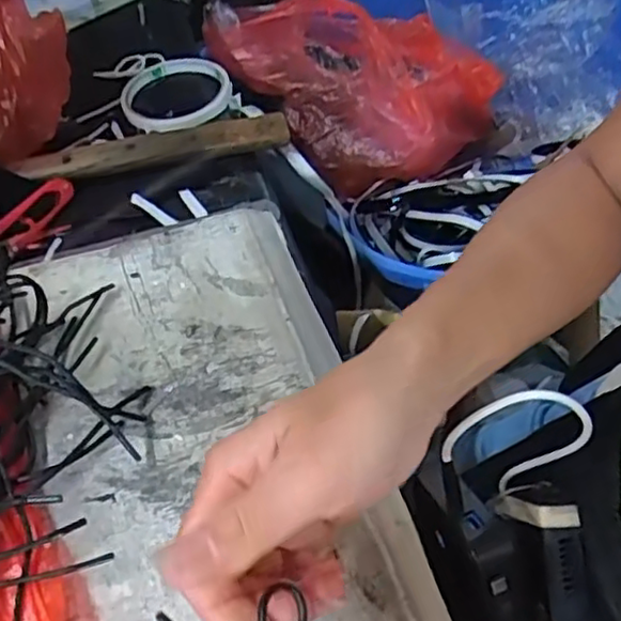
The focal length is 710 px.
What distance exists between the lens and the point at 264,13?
2.340 feet

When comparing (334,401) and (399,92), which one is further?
(399,92)

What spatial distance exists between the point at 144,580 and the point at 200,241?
199 mm

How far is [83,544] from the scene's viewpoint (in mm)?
311

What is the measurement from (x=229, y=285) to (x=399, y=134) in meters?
0.361

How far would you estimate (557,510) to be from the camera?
348 millimetres

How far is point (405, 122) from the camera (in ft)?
2.232

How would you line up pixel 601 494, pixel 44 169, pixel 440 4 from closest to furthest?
pixel 601 494 < pixel 44 169 < pixel 440 4

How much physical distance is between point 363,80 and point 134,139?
0.959 ft

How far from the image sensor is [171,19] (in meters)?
0.738

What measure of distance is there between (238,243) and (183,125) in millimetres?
161

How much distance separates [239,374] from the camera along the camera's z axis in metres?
0.363

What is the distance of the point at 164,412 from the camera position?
35.1cm

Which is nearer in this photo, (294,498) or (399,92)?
(294,498)

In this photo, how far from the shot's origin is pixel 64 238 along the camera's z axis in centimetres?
46.2

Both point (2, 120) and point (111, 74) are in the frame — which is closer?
point (2, 120)

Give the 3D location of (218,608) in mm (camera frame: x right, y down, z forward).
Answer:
(-30, 97, 232)

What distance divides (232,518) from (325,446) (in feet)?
0.122

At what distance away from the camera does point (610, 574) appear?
12.68 inches

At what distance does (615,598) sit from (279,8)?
59.7cm

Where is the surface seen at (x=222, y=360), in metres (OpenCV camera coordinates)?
(-0.045, 0.026, 0.369)

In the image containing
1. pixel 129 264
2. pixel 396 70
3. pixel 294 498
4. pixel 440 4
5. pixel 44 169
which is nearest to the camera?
pixel 294 498

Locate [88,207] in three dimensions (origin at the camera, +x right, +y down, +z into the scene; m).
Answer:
(-0.150, -0.069, 0.479)
